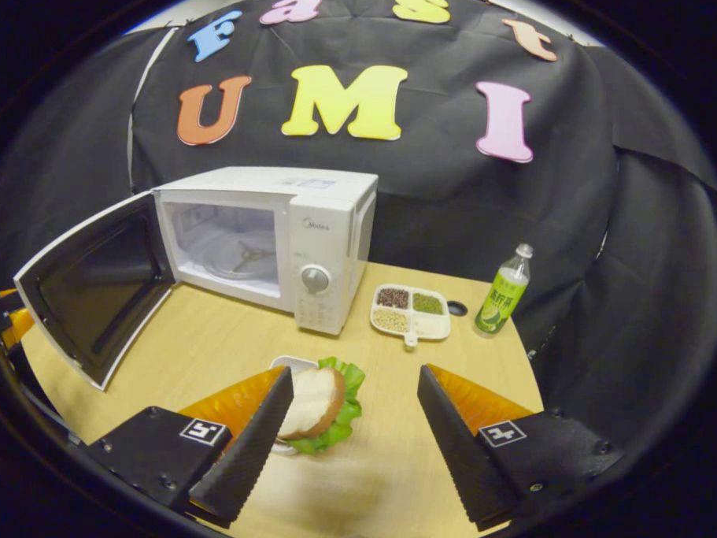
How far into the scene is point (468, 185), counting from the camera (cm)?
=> approximately 62.0 centimeters
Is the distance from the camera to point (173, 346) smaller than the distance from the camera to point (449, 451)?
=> no
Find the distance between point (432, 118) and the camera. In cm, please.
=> approximately 56.1 centimeters
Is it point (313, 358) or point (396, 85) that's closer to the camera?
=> point (313, 358)
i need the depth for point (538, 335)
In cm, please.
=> approximately 77.9 centimeters
